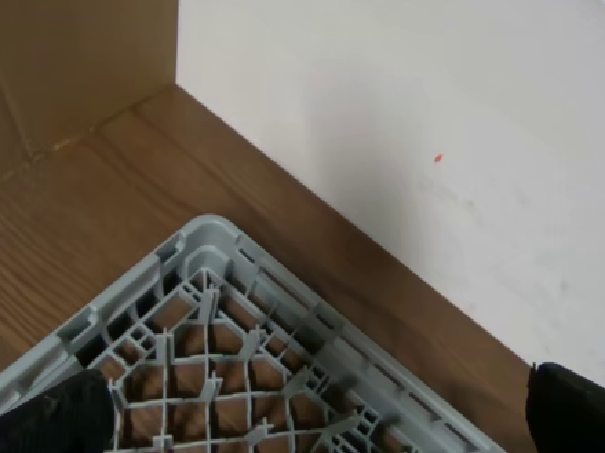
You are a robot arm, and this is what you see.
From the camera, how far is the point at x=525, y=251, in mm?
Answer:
445 mm, roughly.
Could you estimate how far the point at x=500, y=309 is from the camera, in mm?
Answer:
I'd estimate 513 mm.
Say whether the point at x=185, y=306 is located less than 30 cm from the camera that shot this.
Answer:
No
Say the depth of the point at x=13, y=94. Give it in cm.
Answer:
Somewhere near 44.0 cm.
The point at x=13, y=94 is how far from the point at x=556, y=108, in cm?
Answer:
The distance is about 49.2 cm.
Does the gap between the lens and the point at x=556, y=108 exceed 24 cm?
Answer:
Yes
